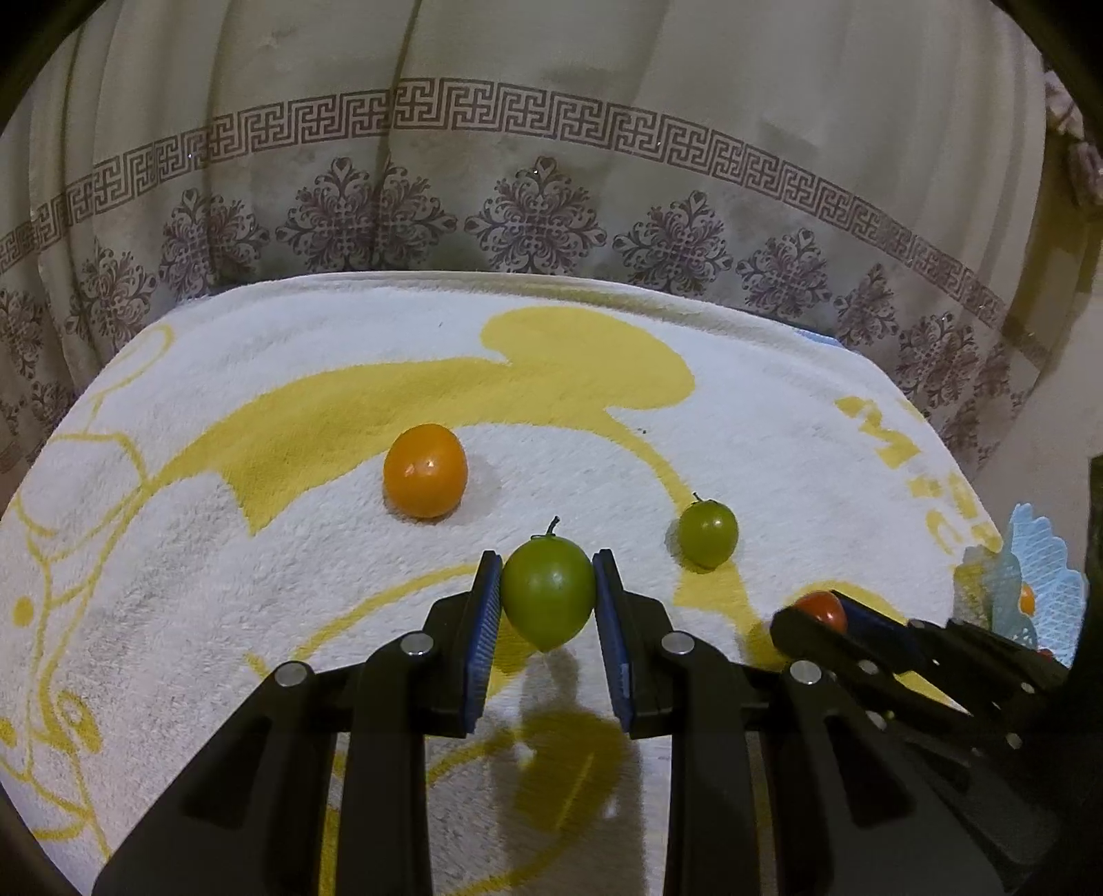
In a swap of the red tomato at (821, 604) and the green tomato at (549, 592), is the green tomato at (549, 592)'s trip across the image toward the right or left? right
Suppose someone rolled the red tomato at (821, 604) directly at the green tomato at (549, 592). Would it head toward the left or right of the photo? left
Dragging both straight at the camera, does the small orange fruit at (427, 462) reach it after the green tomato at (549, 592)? yes
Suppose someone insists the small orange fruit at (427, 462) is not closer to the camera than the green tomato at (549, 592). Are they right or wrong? right
